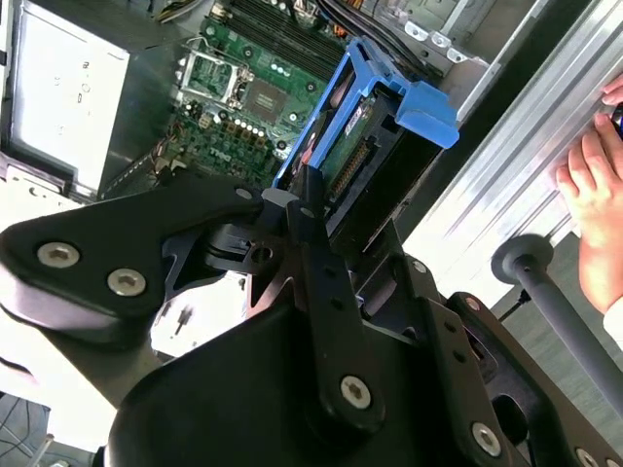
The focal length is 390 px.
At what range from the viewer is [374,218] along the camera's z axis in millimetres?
137

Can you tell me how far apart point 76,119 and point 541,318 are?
194.6cm

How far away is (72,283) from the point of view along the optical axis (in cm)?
6.3

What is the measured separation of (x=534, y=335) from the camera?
178.9 cm

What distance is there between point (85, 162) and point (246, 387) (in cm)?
33.3

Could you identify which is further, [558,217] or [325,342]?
[558,217]

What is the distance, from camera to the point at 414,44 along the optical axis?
0.394 metres

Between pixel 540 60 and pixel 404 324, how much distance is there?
9.33 inches

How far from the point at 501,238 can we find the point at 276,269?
49.0cm

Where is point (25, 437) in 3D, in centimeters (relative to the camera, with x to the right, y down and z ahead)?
(-146.3, 106.1, 196.2)

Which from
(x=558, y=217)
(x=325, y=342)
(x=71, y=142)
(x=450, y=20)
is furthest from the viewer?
(x=558, y=217)

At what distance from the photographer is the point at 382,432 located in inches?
2.65

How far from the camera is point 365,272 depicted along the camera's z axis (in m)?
0.137

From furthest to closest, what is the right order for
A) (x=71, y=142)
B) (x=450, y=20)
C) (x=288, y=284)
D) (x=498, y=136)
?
(x=498, y=136) > (x=450, y=20) > (x=71, y=142) > (x=288, y=284)

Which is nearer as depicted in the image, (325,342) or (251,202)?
(325,342)

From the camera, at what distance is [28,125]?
0.314 metres

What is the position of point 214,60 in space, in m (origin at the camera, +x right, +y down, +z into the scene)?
(-0.099, -0.177, 0.397)

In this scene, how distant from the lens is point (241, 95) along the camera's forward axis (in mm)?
427

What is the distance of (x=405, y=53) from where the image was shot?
333mm

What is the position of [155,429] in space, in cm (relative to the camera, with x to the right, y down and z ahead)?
(-2.1, 2.7, 5.2)

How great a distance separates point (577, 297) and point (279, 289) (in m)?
1.908

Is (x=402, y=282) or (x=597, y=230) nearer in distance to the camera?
(x=402, y=282)

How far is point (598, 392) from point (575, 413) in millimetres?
2480
